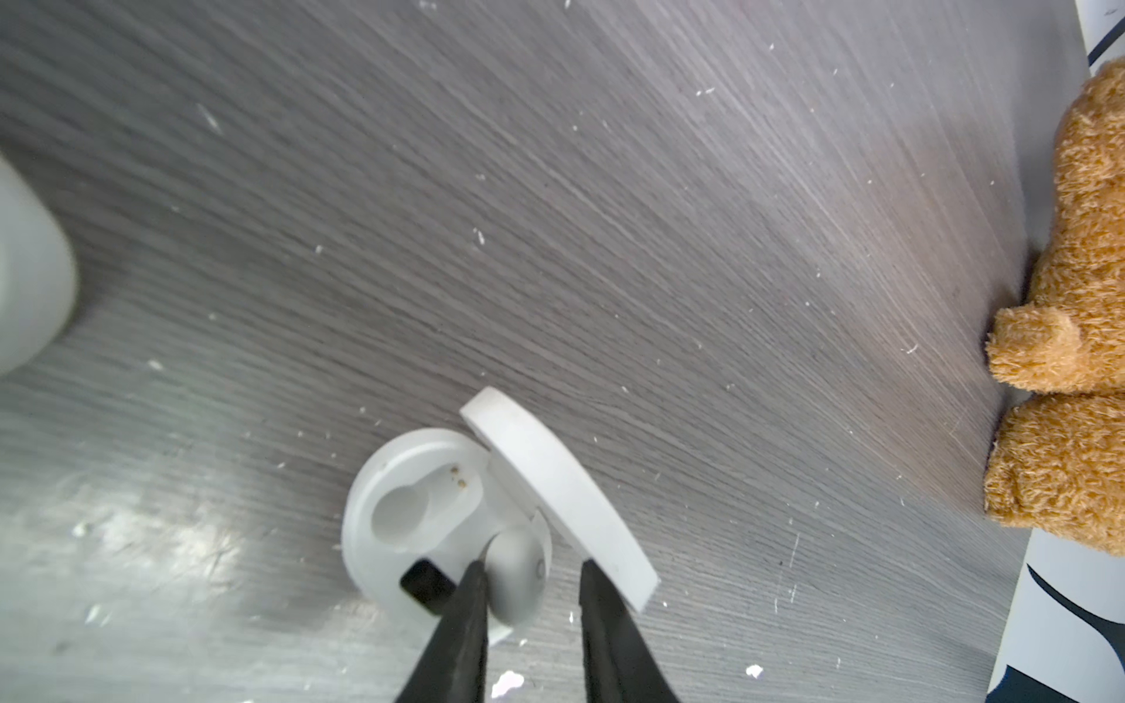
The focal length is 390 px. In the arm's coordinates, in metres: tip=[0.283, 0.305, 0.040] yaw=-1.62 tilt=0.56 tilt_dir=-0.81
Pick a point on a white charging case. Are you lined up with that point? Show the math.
White charging case: pixel (390, 487)
Spot straight below the gripper: (531, 579)
Offset right in the image ≈ -0.031 m
Offset up in the image ≈ 0.022 m
Image right, in the arm's axes = (cos(yaw), sin(yaw)) = (cos(-1.62), sin(-1.62)) = (-0.049, -0.999)
Image up, in the arm's axes = (-sin(yaw), cos(yaw)) = (0.999, -0.049)
Move = offset right * image right + offset up * image up = -0.031 * (-0.049, -0.999) + 0.022 * (0.999, -0.049) = (0.023, 0.030) m
Goal = tip + move = (0.283, 0.305) + (0.023, 0.030) = (0.306, 0.335) m
Distance to move = sqrt(0.023^2 + 0.030^2) = 0.038 m
Lined up (within 0.02 m)? 0.038 >= 0.02, so no
